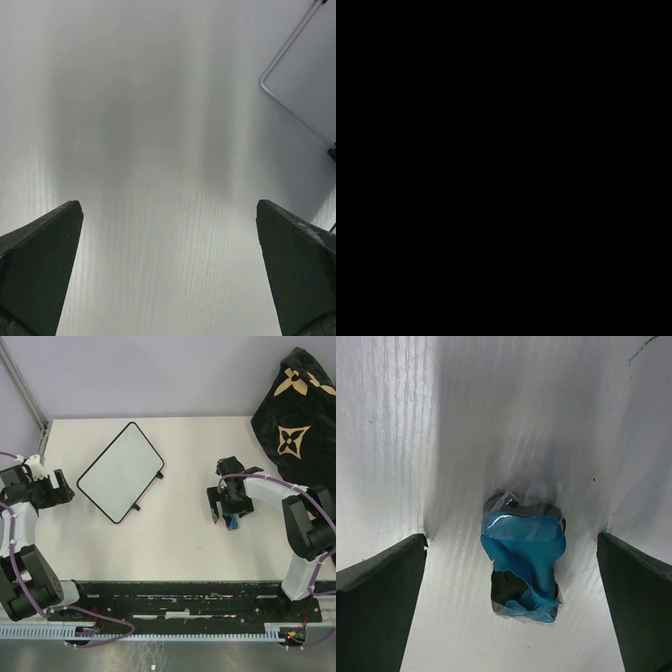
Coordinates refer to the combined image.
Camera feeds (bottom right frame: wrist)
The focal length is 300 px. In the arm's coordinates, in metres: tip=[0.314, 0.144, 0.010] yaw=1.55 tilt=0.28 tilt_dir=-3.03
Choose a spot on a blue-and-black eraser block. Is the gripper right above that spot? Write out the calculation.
Blue-and-black eraser block: at (523, 554)
Spot straight below the gripper: (509, 539)
Error right in the picture ≈ 0.007 m
Error up in the picture ≈ 0.007 m, ignoring height (the point only appears below the landing spot because of the viewpoint)
Picture right, in the arm's axes = (cos(yaw), sin(yaw)) = (cos(1.55), sin(1.55)) = (0.021, 1.000)
Picture up, in the arm's axes = (-sin(yaw), cos(yaw)) = (-1.000, 0.021)
Move = error right × picture right + error up × picture up = 0.007 × (0.021, 1.000) + 0.007 × (-1.000, 0.021) = (-0.007, 0.007) m
New position = tip + move = (0.314, 0.144) + (-0.007, 0.007) = (0.307, 0.151) m
Length of the move = √((-0.007)² + 0.007²) = 0.010 m
Lined up (within 0.02 m)? 0.010 < 0.02, so yes
